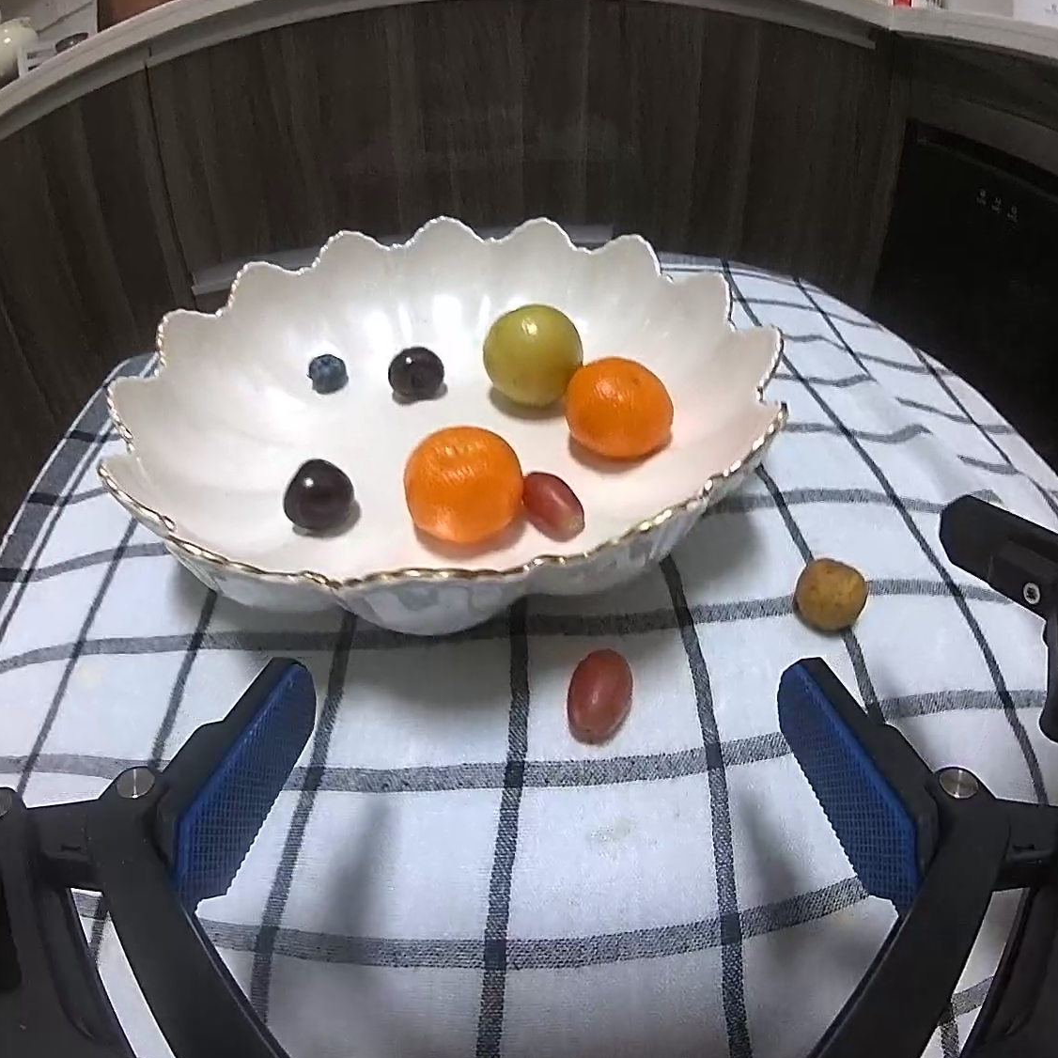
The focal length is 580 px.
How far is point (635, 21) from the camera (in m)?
0.505
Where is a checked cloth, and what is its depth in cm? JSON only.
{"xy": [460, 874], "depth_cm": 13.3}
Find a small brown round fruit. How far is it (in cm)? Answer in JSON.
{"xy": [831, 595], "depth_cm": 18.2}
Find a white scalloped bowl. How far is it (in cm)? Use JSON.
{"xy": [197, 414], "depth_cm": 23.7}
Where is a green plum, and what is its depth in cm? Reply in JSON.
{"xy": [533, 354], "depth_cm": 25.7}
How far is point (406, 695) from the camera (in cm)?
17.8
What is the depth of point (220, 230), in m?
0.622
